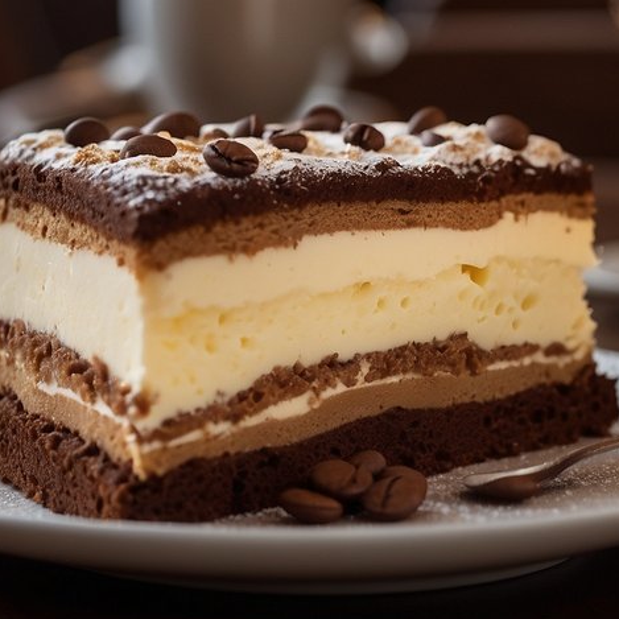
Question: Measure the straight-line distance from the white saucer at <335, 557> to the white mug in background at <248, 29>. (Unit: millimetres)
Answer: 471mm

